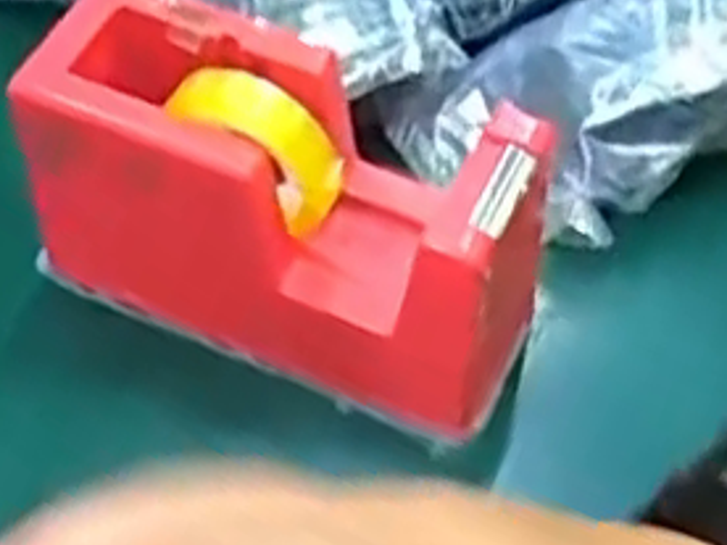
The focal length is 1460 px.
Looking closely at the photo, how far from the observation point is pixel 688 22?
420mm

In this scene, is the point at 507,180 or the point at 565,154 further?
the point at 565,154

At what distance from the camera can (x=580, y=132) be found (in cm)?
40.3

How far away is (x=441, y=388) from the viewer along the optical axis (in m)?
0.365

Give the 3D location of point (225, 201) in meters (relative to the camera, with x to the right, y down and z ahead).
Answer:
(-0.033, -0.017, 0.353)

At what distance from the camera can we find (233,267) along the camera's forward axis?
0.370m

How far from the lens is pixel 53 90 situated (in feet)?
1.163

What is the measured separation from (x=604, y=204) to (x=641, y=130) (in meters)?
0.022

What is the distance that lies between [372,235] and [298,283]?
29mm

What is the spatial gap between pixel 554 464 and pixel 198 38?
6.31 inches

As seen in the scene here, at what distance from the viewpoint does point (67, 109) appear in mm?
352

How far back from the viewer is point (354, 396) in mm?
384

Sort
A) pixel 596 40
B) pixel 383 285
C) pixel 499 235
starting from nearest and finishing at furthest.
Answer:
pixel 499 235 → pixel 383 285 → pixel 596 40

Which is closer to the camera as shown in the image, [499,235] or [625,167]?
[499,235]

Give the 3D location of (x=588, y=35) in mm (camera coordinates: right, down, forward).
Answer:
(65, -68, 427)

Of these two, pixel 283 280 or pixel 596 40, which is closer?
pixel 283 280

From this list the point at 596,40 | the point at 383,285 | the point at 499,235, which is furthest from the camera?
the point at 596,40

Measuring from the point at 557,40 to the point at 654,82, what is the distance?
1.41 inches

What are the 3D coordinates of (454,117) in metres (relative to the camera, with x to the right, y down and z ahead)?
(0.026, -0.044, 0.424)

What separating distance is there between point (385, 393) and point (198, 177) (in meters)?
0.075

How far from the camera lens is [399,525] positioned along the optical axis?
20.9cm

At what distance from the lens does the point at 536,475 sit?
16.72 inches

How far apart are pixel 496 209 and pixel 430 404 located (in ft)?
0.195
